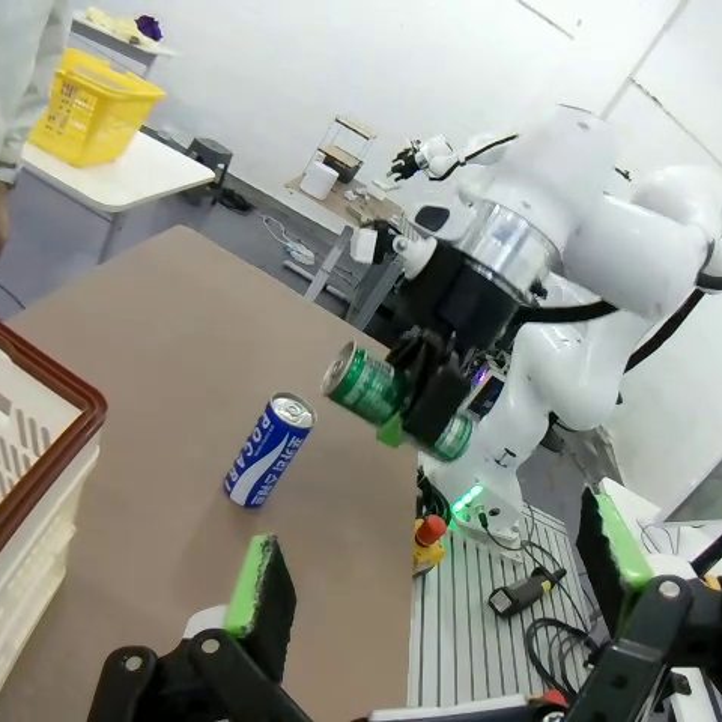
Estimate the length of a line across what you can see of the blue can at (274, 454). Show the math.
Real size ≈ 4.9 cm
Endpoints: (248, 438), (290, 463)
Size in pixels = √((290 − 248)² + (463 − 438)²) = 49 px
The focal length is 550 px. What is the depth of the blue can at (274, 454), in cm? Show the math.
Depth = focal length × real size ÷ size in pixels = 550 × 4.9 ÷ 49 = 55.0 cm
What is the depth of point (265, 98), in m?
3.361
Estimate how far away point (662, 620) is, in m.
0.082
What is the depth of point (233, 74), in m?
3.276
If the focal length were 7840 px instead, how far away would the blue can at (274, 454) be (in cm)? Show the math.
Depth = focal length × real size ÷ size in pixels = 7840 × 4.9 ÷ 49 = 784.0 cm
